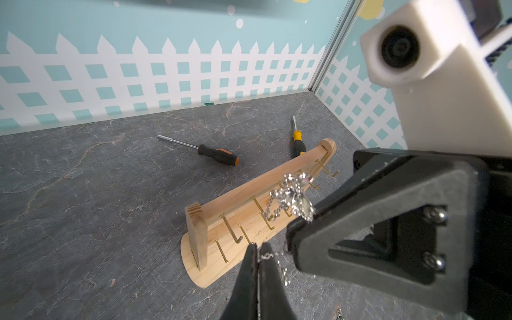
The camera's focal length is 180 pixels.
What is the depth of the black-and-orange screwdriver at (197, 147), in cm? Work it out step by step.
Real size ≈ 20.1 cm
Opposite edges: (158, 135), (238, 161)
Size in pixels = sqrt((238 - 158)^2 + (161 - 135)^2) = 84 px
Depth = focal length * real size / size in pixels = 180 * 20.1 / 84 = 43.1 cm
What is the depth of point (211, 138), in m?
0.47
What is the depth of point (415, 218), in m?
0.08
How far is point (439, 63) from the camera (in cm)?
8.4
